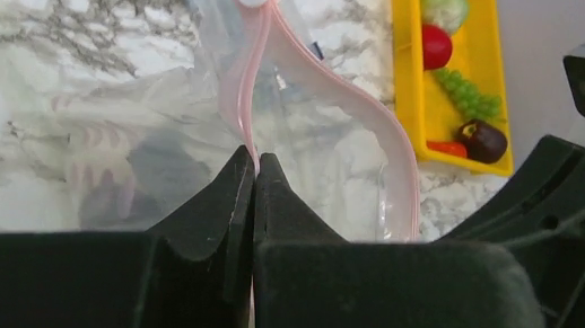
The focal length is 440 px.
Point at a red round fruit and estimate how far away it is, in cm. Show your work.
Position in the image: (435, 40)
Opposite edges: (437, 27), (437, 68)
Span in pixels = 68 - 27 = 41 px
Actual span: about 6.7 cm
Depth = focal length * actual span / span in pixels = 440 * 6.7 / 41 = 71.9 cm
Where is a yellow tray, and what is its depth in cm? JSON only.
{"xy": [480, 51], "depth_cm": 86.4}
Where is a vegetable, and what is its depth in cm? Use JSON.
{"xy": [445, 6], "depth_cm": 74.0}
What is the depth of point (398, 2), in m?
0.77
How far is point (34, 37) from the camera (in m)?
0.44
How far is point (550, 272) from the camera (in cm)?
20.9
